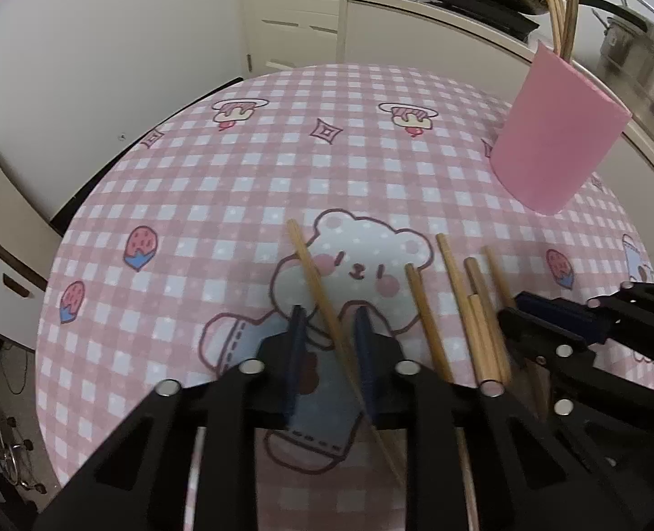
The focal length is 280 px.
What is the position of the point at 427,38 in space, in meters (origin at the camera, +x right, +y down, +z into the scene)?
(0.160, -0.358, 0.317)

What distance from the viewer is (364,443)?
102mm

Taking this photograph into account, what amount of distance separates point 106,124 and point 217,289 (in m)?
1.39

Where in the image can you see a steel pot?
[645, 71]

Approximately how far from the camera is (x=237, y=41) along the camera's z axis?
1112 mm

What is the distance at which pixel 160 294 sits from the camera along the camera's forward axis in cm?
13.0

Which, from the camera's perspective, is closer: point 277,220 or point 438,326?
point 438,326

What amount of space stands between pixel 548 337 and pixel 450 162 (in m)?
0.14

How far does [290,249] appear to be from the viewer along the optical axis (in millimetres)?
144

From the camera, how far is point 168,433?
5.0 cm

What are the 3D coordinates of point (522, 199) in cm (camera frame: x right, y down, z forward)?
(14.2, -4.6, 16.4)

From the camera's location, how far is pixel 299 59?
1038 millimetres

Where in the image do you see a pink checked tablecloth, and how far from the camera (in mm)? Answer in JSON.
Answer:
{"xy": [238, 170], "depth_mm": 170}

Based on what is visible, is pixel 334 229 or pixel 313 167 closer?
pixel 334 229

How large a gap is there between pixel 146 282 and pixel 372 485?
15.1 cm

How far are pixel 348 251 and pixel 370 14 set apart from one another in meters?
0.46

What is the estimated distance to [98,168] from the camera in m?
0.97

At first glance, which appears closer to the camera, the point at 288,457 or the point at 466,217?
the point at 288,457

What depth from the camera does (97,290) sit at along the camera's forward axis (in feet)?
0.42
